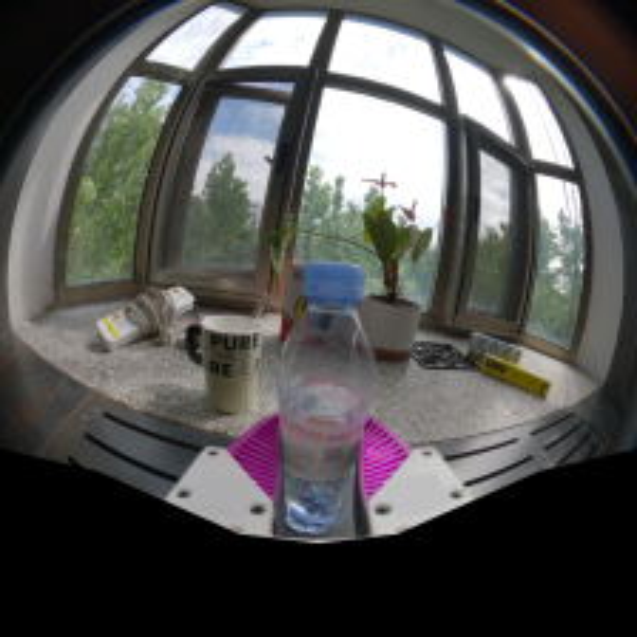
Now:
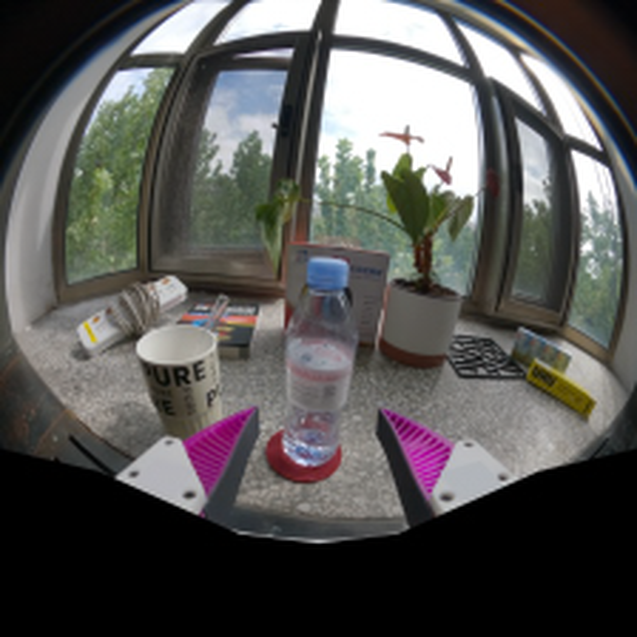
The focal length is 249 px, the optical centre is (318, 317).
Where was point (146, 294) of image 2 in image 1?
[162, 298]
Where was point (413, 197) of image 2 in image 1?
[385, 231]
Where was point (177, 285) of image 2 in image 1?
[186, 294]
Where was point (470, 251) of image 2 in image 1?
[431, 272]
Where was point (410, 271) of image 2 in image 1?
[380, 288]
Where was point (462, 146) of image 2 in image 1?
[427, 182]
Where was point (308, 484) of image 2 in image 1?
hidden
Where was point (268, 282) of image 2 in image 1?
[259, 298]
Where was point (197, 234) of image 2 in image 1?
[194, 252]
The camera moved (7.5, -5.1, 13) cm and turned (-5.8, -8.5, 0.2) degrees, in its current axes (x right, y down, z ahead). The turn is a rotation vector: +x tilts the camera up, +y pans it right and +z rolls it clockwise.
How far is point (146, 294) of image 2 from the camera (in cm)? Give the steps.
Match in image 1: (162, 298)
Lens distortion: too large to triangulate
Depth by eye ~ 45.6 cm
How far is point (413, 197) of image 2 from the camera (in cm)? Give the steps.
Match in image 1: (385, 231)
Lens distortion: too large to triangulate
Depth by eye ~ 39.3 cm
